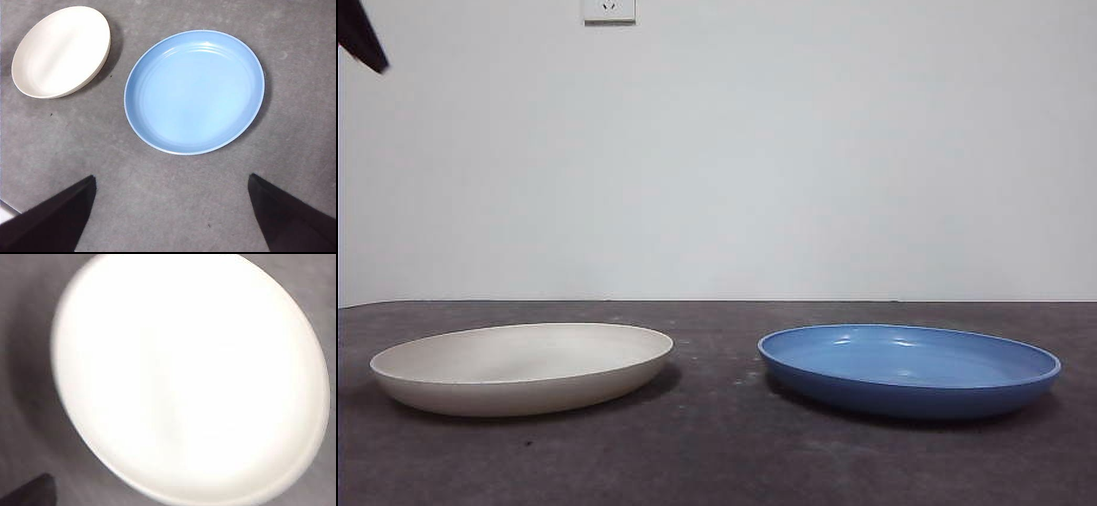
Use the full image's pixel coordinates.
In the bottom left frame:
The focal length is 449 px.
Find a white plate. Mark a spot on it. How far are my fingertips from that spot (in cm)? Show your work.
Where the fingertips would meet: pixel (214, 483), depth ≈ 12.3 cm
White plate: pixel (190, 369), depth ≈ 34.3 cm
Forward = object depth - fingertip depth = 34.3 - 12.3 = 22.0 cm
Right of the fingertips ≈ -1.6 cm
Down from the fingertips ≈ -3.4 cm
Distance = sqrt(forward^2 + right^2 + down^2) = sqrt(22.0^2 + (-1.6)^2 + (-3.4)^2) = 22.3 cm
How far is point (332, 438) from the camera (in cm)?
36.9
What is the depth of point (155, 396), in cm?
32.5
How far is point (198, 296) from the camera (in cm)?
36.5
